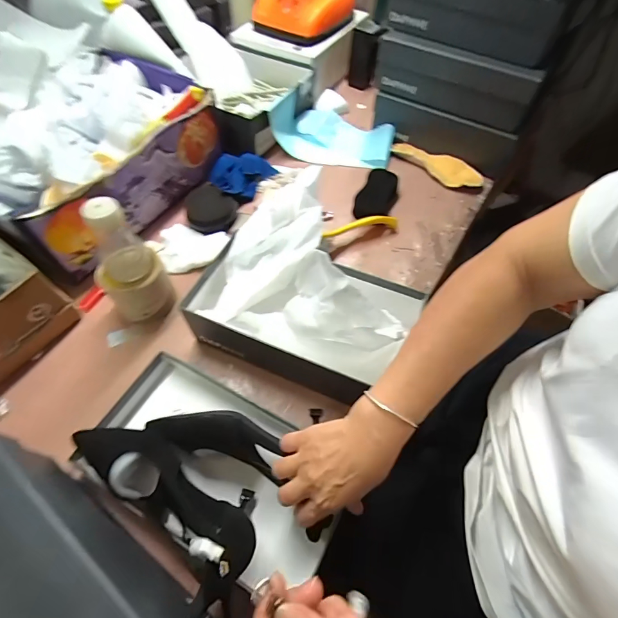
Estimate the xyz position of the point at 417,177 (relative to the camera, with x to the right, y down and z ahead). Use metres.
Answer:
(0.218, -0.265, 0.727)

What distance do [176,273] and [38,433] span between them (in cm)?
28.9

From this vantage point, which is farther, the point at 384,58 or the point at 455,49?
the point at 384,58

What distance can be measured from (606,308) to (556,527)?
0.154 m

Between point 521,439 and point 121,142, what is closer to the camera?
point 521,439

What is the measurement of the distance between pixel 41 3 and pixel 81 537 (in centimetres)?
122.9

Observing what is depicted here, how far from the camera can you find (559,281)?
0.310 metres

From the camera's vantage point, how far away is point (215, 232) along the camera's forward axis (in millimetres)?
645

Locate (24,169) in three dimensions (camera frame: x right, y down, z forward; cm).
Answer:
(-40.8, -20.0, 51.7)

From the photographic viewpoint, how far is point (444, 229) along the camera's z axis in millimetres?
662

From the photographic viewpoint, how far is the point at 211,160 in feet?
2.544

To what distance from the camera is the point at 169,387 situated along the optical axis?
49.3cm

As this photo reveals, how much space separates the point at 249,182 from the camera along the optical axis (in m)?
0.688

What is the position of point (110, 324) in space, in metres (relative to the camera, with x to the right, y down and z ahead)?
(-0.305, 0.023, 0.555)

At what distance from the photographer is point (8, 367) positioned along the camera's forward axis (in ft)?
1.601

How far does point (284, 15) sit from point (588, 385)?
0.904 meters

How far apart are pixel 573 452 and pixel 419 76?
702mm

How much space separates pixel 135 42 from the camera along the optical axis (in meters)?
0.666

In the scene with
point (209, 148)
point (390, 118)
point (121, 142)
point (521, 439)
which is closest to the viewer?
point (521, 439)

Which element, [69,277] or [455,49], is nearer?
[69,277]

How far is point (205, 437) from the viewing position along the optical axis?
1.310 feet

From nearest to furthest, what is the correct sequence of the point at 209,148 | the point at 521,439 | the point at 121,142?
the point at 521,439 → the point at 121,142 → the point at 209,148

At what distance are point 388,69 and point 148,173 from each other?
510 millimetres
